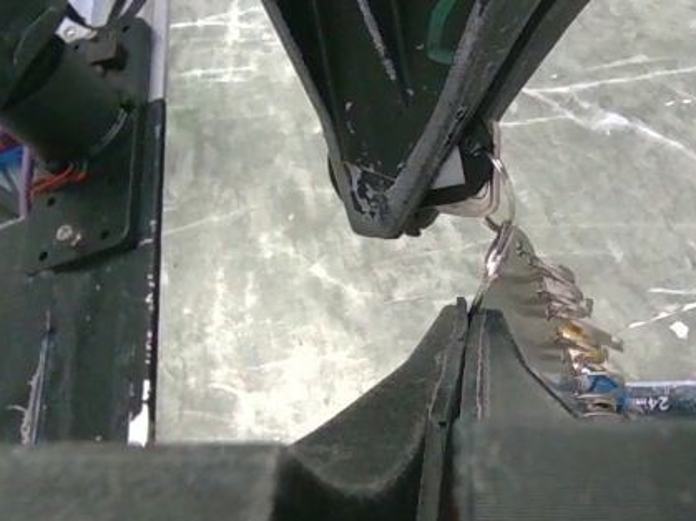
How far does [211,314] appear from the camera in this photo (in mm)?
403

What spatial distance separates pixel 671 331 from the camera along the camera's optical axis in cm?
29.1

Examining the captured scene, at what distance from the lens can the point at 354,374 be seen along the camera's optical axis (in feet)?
1.145

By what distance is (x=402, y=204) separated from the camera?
15.7cm

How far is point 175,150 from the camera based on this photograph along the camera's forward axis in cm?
48.1

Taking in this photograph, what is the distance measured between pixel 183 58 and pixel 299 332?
0.247 m

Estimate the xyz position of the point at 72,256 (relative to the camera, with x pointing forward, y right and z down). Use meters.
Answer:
(0.454, -0.153, -0.003)

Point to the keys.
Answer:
(563, 322)

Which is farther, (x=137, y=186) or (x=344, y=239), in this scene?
(x=137, y=186)

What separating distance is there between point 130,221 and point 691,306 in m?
0.317

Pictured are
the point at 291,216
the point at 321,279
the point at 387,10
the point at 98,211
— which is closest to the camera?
the point at 387,10

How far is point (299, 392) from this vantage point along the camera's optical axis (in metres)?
0.357

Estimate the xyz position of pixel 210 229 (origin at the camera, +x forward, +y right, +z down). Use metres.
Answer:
(0.434, -0.075, -0.018)

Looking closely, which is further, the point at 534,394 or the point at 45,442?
the point at 45,442

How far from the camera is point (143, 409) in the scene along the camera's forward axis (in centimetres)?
39.1

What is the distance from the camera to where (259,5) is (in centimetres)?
52.1

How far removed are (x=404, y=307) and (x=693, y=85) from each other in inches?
7.38

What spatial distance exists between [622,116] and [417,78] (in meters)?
0.249
